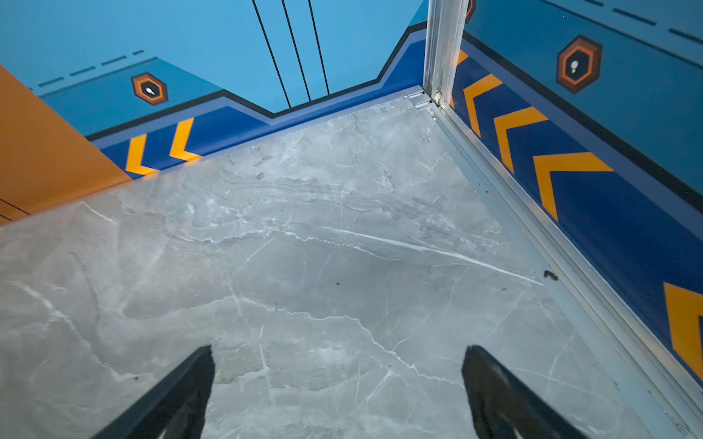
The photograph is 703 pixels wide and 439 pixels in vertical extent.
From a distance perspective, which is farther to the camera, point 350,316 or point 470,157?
point 470,157

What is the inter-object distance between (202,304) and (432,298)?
0.845 feet

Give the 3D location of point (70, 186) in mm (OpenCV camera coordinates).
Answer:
(-514, -56, 437)

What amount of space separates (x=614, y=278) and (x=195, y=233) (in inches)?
19.17

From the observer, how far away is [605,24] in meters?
0.215

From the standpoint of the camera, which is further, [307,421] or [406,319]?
[406,319]

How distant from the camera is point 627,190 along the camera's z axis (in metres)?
0.234

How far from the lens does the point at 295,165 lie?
39.7 cm

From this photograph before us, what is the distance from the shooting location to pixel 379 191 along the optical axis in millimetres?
347

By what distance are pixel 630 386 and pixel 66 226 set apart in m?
0.718

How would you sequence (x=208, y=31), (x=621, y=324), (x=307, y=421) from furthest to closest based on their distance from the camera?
(x=208, y=31), (x=621, y=324), (x=307, y=421)

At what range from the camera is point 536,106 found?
0.976ft

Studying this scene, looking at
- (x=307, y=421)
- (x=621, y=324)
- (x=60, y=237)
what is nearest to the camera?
(x=307, y=421)

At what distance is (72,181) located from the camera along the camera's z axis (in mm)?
431

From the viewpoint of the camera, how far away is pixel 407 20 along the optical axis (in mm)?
411

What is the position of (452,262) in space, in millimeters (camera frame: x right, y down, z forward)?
(107, 42, 281)

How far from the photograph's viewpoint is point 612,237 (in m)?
0.256

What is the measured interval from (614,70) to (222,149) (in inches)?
20.75

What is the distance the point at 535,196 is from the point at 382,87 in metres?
0.308

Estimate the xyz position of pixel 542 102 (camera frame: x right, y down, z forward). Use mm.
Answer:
(208, -120, 288)

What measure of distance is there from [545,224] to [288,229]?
31.4 cm

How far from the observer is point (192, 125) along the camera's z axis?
42.5 centimetres

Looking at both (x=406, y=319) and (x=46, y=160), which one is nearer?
(x=406, y=319)
